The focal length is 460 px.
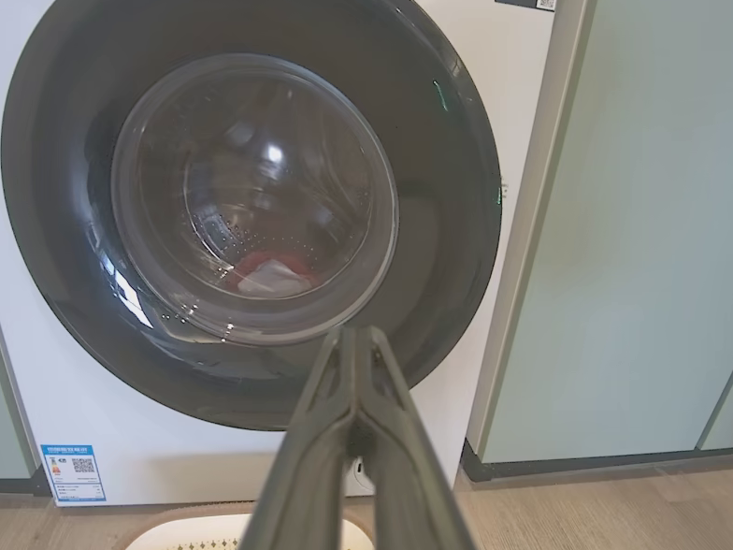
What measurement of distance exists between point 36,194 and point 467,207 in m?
0.43

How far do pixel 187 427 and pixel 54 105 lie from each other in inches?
16.40

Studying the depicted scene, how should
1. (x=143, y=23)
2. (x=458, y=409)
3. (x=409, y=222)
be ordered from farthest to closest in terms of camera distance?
(x=458, y=409) → (x=409, y=222) → (x=143, y=23)

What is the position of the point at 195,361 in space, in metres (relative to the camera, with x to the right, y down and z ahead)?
(-0.205, 0.104, 0.552)

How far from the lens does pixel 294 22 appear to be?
16.86 inches

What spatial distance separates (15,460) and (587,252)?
821mm

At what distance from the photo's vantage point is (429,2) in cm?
44.7

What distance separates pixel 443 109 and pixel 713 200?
0.41 meters

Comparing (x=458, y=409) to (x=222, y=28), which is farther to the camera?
(x=458, y=409)

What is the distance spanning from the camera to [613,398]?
2.327ft

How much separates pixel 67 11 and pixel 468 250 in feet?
1.41

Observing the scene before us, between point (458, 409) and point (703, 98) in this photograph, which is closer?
point (703, 98)

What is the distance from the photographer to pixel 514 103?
495 mm

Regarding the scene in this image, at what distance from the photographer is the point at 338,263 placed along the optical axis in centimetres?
55.4

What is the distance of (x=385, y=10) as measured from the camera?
15.95 inches

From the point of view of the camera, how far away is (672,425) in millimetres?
758

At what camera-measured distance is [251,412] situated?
0.56 meters

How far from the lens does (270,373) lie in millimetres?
561

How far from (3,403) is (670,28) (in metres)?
0.92

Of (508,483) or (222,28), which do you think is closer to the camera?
(222,28)

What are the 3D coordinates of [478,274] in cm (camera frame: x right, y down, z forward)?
(11.5, 0.0, 47.2)

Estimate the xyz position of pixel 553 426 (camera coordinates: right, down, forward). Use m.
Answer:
(0.293, 0.238, 0.713)

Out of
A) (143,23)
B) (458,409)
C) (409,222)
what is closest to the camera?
(143,23)
